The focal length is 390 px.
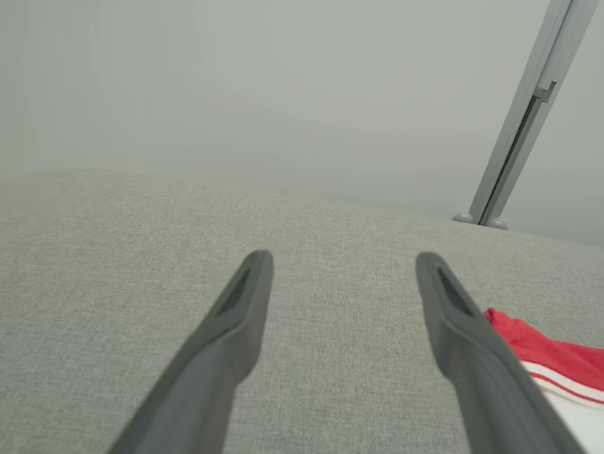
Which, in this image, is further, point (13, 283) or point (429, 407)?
point (13, 283)

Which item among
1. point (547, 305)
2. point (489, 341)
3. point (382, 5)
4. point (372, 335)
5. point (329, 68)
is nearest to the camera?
point (489, 341)

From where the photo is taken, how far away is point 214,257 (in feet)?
1.035

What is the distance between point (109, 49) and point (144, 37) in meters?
0.069

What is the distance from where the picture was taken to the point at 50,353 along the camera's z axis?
0.750 feet

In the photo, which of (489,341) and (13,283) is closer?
(489,341)

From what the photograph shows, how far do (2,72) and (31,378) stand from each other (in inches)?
29.30

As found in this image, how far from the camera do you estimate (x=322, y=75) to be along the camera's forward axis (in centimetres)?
64.4

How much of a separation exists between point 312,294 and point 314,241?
7.6cm

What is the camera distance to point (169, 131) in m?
0.747

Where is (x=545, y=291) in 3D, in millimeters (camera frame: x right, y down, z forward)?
(215, 57, 311)

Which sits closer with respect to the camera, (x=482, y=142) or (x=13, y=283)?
(x=13, y=283)

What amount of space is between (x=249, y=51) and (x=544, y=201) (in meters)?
0.600

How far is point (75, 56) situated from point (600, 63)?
0.870 meters

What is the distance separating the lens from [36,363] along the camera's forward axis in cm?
22.3

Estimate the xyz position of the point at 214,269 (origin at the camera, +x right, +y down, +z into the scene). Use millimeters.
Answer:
(-65, 32, 303)

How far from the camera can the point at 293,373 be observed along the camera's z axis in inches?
8.90

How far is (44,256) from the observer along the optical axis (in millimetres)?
304

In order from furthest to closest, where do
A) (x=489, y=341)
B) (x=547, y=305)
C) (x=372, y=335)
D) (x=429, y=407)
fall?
(x=547, y=305) > (x=372, y=335) > (x=429, y=407) > (x=489, y=341)

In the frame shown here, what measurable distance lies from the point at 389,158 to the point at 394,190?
0.214 feet

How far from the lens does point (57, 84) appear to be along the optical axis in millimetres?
738

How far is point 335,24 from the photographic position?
0.601 m

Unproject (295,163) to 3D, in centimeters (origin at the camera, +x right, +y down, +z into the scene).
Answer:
(-1.0, -11.9, 73.1)
